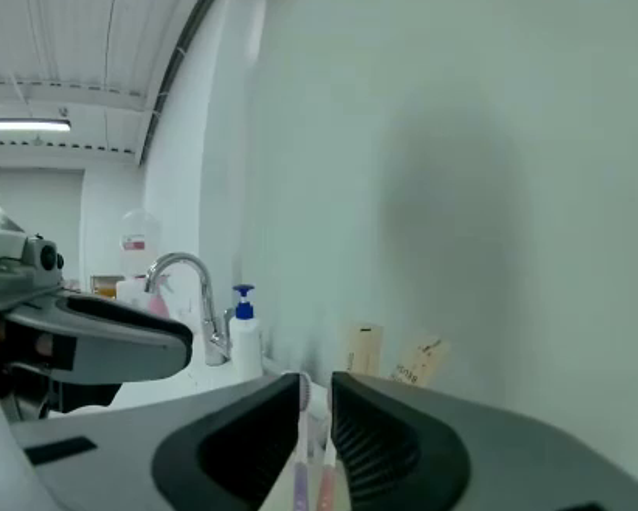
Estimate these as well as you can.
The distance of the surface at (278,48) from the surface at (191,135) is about 19.3 in.
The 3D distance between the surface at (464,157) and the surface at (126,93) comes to 130.9 in.
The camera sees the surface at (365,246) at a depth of 17.6 in.
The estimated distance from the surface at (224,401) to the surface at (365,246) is 15.8 in.
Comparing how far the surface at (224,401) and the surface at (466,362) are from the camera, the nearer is the surface at (224,401).
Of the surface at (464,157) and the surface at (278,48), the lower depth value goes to the surface at (464,157).
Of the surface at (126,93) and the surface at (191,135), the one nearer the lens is the surface at (191,135).
